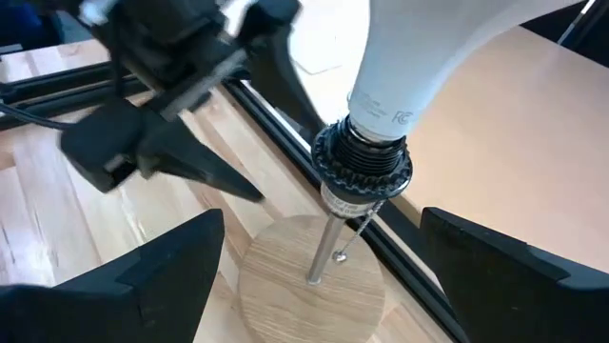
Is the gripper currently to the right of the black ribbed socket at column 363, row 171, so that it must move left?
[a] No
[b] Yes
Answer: [a]
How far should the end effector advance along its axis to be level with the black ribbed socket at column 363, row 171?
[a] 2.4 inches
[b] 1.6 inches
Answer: [b]
